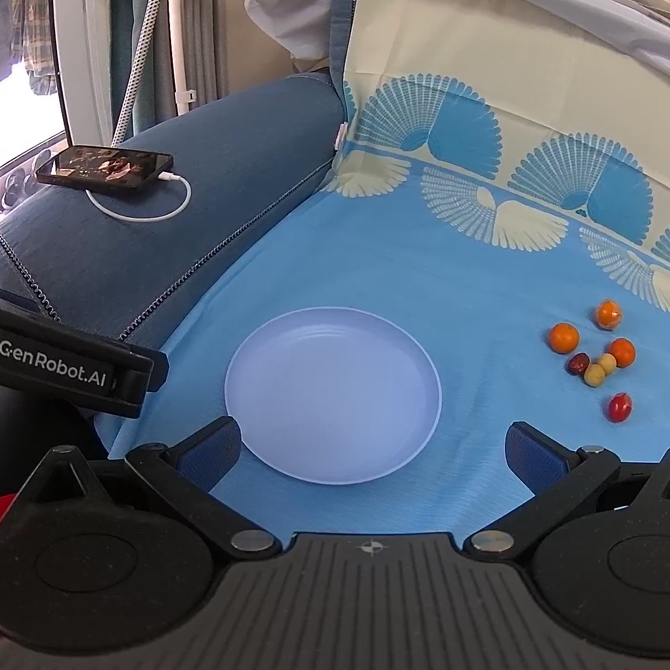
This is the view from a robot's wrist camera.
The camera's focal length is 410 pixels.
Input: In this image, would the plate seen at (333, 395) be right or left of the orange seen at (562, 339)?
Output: Left
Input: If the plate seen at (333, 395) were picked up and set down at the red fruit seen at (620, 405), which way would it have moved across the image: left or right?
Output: Right
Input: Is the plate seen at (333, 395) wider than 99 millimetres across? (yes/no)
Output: Yes
